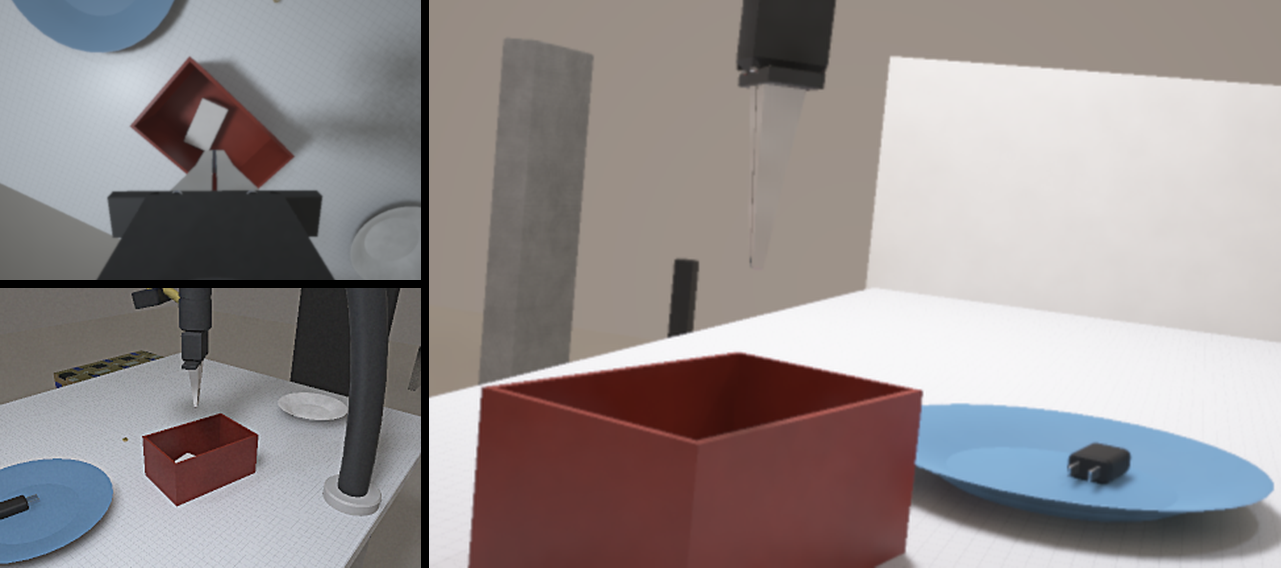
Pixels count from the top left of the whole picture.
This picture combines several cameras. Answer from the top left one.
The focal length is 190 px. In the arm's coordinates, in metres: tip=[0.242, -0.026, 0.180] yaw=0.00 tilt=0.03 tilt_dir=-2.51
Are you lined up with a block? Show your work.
Block: pixel (206, 123)
Going straight down, the gripper lands at: (215, 124)
Offset right in the picture ≈ -0.015 m
Offset up in the picture ≈ 0.001 m
Picture right, in the arm's axes = (cos(yaw), sin(yaw)) = (cos(0.00), sin(0.00)) = (1.000, 0.000)
Picture up, in the arm's axes = (-sin(yaw), cos(yaw)) = (0.000, 1.000)
Move = offset right × picture right + offset up × picture up = -0.015 × (1.000, 0.000) + 0.001 × (0.000, 1.000) = (-0.015, 0.001) m
Goal = tip + move = (0.242, -0.026) + (-0.015, 0.001) = (0.227, -0.025) m
Distance to move = √((-0.015)² + 0.001²) = 0.015 m
Lined up (within 0.02 m)? 0.015 < 0.02, so yes
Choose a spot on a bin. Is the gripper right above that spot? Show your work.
Bin: pixel (229, 137)
Going straight down, the gripper lands at: (215, 124)
Offset right in the picture ≈ 0.022 m
Offset up in the picture ≈ -0.027 m
Picture right, in the arm's axes = (cos(yaw), sin(yaw)) = (cos(0.00), sin(0.00)) = (1.000, 0.000)
Picture up, in the arm's axes = (-sin(yaw), cos(yaw)) = (0.000, 1.000)
Move = offset right × picture right + offset up × picture up = 0.022 × (1.000, 0.000) + (-0.027) × (0.000, 1.000) = (0.022, -0.027) m
Goal = tip + move = (0.242, -0.026) + (0.022, -0.027) = (0.264, -0.053) m
Distance to move = √(0.022² + (-0.027)²) = 0.035 m
Lined up (within 0.02 m)? 0.035 ≥ 0.02, so no
